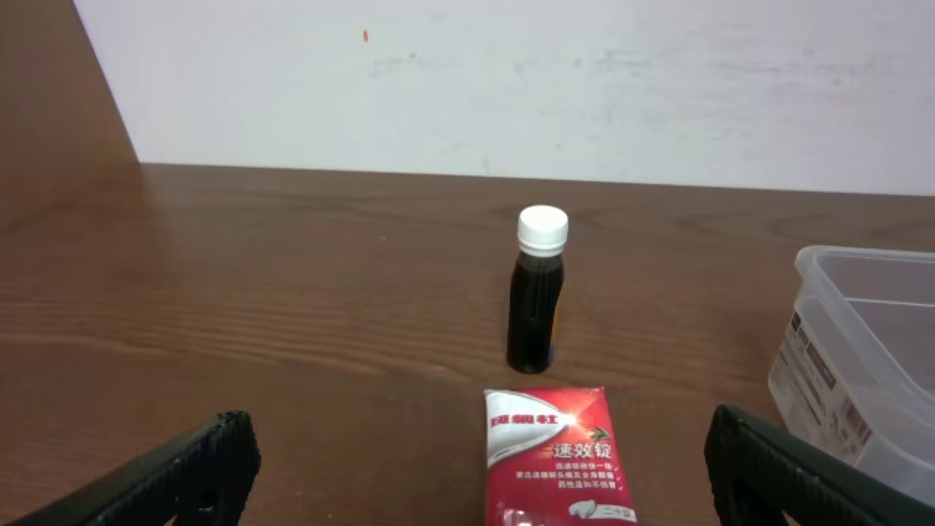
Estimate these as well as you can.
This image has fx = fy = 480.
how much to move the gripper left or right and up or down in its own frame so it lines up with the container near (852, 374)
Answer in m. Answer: Shift 0.186 metres right and 0.077 metres down.
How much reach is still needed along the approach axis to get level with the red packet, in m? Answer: I'd say 0.086 metres.
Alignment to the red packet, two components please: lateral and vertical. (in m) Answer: 0.041 metres right and 0.119 metres down, roughly.
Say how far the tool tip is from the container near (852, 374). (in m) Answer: 0.231 metres, roughly.
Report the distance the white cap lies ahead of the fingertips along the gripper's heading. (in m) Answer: Estimated 0.193 metres.
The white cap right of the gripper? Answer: Yes
